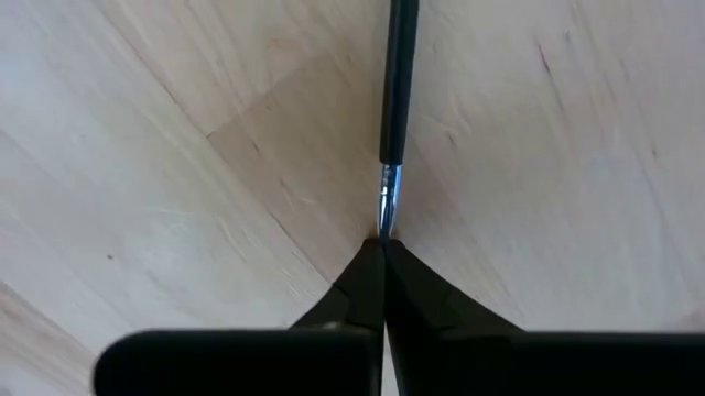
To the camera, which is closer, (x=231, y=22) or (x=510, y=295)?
(x=231, y=22)

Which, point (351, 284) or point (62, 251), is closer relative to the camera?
point (351, 284)

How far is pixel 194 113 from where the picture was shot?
8.1cm

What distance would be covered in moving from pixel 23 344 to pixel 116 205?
0.07 m

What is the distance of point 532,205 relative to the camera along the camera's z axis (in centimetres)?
8.7

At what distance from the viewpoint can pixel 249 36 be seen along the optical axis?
7.3cm

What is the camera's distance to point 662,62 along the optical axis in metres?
0.07

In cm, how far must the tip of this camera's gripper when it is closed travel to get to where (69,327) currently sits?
10.2

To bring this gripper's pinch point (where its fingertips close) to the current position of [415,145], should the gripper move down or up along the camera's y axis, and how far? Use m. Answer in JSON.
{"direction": "up", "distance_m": 0.030}

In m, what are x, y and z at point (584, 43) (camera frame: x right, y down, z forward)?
(0.047, -0.031, 0.071)

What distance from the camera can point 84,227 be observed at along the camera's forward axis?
3.75 inches

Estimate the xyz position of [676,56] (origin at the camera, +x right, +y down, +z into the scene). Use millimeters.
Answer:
(66, -28, 72)

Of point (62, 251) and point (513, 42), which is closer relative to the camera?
point (513, 42)

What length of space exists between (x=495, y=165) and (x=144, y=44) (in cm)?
8.1

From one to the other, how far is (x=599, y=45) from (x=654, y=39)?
1.0cm

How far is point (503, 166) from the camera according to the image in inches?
3.27

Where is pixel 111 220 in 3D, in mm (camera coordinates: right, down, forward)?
(-63, 7, 94)

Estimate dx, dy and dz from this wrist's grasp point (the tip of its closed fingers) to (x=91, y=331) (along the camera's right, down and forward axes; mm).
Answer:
(-92, 25, 3)

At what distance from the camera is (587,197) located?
8.6 cm

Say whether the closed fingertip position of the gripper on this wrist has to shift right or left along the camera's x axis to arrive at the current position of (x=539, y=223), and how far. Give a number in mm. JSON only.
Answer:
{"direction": "right", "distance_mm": 37}

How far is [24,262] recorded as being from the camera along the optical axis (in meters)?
0.10

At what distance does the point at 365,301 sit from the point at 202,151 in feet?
0.17

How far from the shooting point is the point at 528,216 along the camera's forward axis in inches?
3.48

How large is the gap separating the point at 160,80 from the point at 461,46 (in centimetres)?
6.5
